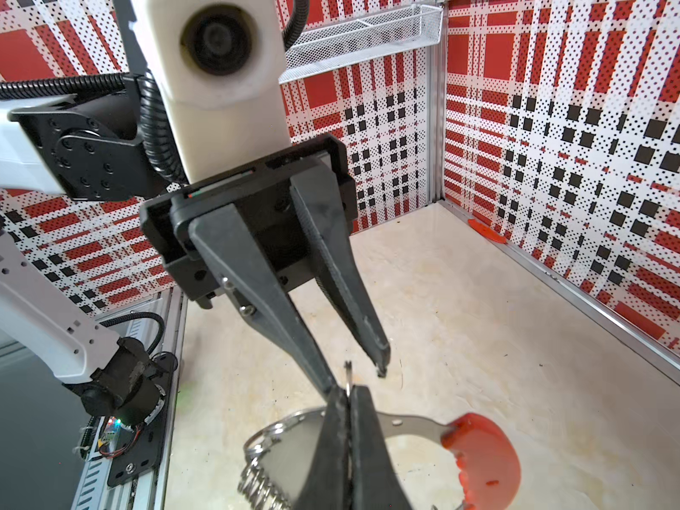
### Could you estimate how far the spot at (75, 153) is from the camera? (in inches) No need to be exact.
7in

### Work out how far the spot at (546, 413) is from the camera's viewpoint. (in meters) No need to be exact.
0.39m

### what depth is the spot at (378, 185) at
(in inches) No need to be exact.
32in

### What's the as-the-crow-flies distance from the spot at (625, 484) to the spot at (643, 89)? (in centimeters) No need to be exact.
46cm

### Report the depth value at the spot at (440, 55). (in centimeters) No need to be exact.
65cm

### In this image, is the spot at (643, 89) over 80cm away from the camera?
No

